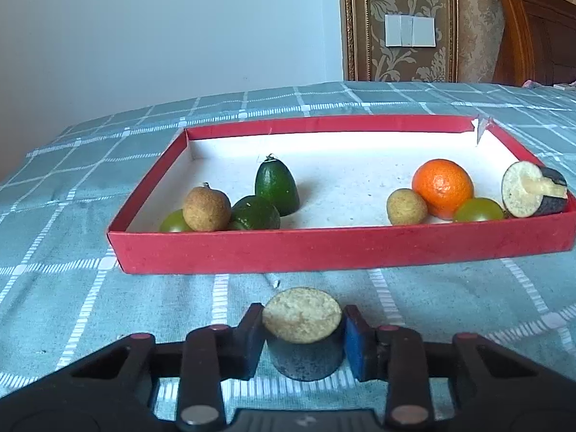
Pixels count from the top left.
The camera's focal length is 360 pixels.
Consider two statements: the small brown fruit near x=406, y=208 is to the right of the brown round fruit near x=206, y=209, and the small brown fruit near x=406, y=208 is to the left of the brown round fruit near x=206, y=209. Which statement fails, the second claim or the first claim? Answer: The second claim.
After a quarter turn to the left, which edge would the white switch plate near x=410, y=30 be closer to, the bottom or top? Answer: Top.
